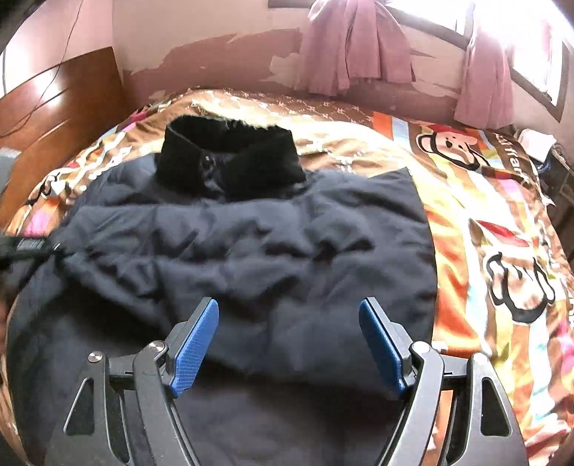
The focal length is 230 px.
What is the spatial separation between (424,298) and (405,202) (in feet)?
0.38

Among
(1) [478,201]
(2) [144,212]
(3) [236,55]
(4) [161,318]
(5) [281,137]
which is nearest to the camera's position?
(4) [161,318]

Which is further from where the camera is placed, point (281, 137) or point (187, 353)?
point (281, 137)

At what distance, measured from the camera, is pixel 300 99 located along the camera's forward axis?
79.7 cm

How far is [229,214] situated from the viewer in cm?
23.7

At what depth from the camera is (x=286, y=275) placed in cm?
18.7

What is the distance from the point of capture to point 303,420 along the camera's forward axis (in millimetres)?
134

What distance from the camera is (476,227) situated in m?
0.34

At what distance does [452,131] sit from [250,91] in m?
0.92

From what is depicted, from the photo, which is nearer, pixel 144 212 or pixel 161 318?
pixel 161 318

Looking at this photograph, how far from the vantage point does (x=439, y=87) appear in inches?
28.12

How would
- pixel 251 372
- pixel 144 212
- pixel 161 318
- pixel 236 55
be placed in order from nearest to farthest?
1. pixel 251 372
2. pixel 161 318
3. pixel 144 212
4. pixel 236 55

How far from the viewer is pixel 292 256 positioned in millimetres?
204

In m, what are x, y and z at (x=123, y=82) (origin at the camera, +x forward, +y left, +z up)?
(0.870, 0.952, 0.896)

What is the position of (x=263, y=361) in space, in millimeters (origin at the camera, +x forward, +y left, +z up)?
(152, 17, -95)

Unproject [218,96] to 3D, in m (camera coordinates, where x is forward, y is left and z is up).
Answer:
(0.717, 0.250, 0.504)

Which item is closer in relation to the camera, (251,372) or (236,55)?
(251,372)

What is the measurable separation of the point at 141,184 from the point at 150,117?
21.92 inches

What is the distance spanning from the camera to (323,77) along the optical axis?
0.76 m

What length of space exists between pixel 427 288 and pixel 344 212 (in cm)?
10.9

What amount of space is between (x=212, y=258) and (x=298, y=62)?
98.0 cm

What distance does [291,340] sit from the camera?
156 millimetres

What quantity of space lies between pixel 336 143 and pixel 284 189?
0.14 m
